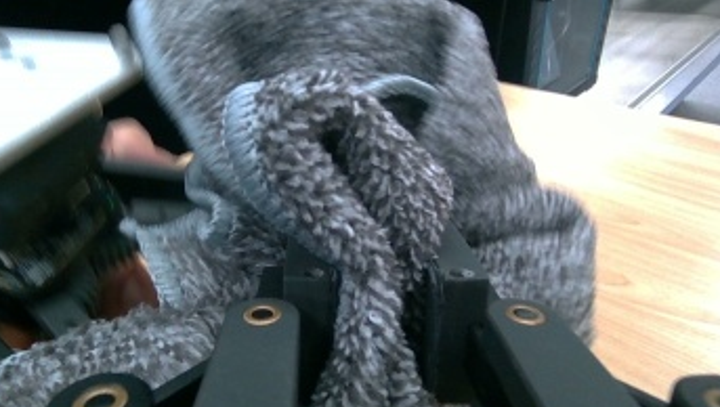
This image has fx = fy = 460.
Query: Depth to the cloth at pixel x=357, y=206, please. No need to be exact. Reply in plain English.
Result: 8 centimetres or so.
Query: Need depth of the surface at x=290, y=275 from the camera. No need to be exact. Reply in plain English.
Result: Around 8 centimetres.
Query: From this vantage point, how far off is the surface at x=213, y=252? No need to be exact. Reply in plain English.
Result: It's roughly 11 centimetres from the lens.
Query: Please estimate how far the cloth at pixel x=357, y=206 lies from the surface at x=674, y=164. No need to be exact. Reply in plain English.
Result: That's roughly 41 centimetres.
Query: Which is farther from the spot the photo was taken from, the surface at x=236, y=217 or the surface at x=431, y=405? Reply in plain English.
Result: Probably the surface at x=236, y=217.
